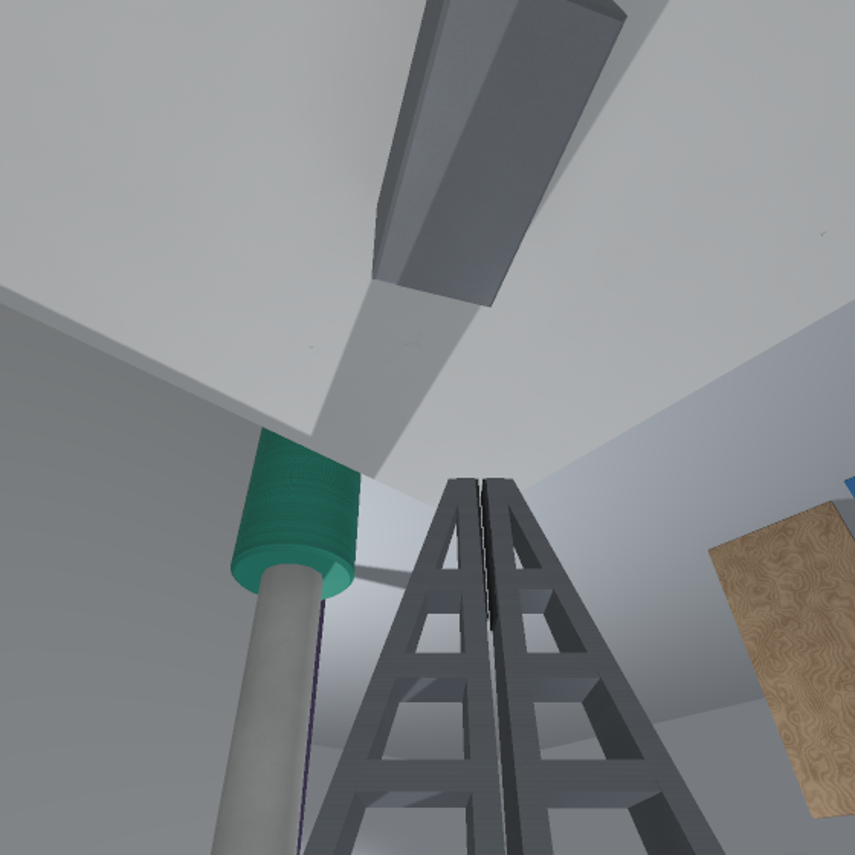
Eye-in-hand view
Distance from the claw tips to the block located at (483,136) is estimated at 0.099 metres.
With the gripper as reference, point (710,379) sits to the right.
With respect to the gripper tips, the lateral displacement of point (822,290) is 0.168 metres to the right.
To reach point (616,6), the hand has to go right.
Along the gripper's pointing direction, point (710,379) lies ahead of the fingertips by 0.149 metres.
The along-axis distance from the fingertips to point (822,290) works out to 0.150 metres.
